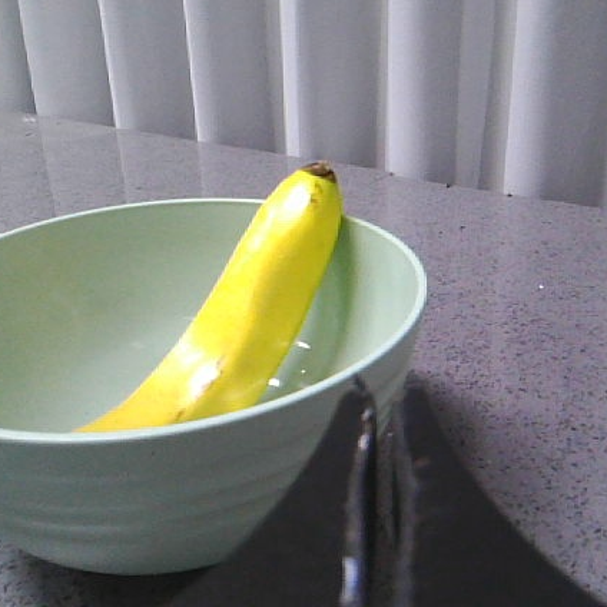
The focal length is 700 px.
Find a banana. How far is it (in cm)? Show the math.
Pixel: (218, 370)
Edge pixels: (206, 299), (281, 361)
Span in pixels = sqrt((281 - 206)^2 + (361 - 299)^2) = 97 px
Actual span ≈ 4.2 cm
Depth = focal length * actual span / span in pixels = 700 * 4.2 / 97 = 30.3 cm
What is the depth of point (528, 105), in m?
0.663
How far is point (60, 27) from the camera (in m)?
0.970
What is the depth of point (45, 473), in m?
0.184
